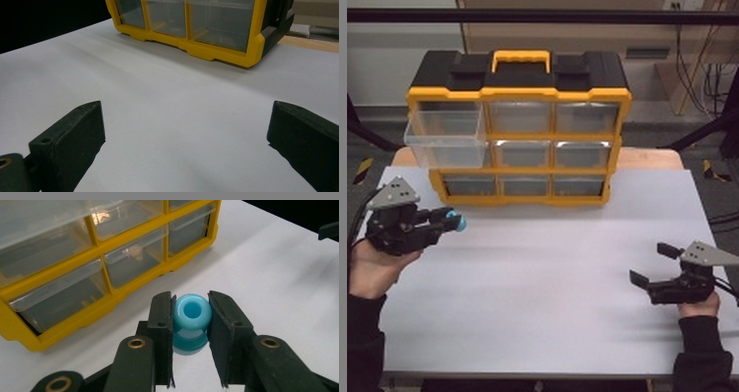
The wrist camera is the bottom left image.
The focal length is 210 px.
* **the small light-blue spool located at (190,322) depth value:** 93 mm
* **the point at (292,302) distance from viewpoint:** 377 mm
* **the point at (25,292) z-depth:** 235 mm
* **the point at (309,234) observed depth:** 518 mm
